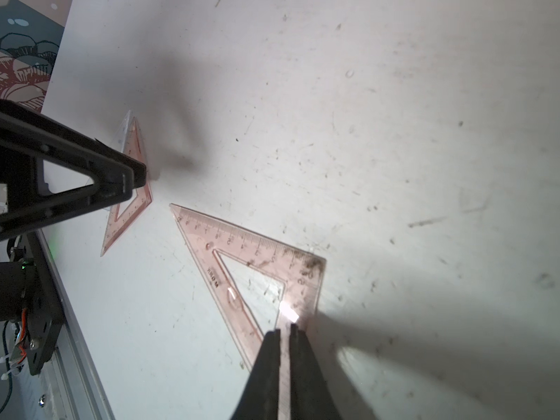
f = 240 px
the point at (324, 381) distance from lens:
6.6 centimetres
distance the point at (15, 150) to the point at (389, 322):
18.3 centimetres
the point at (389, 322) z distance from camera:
8.4 centimetres
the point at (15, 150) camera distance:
11.5 centimetres
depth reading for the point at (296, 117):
11.1 centimetres
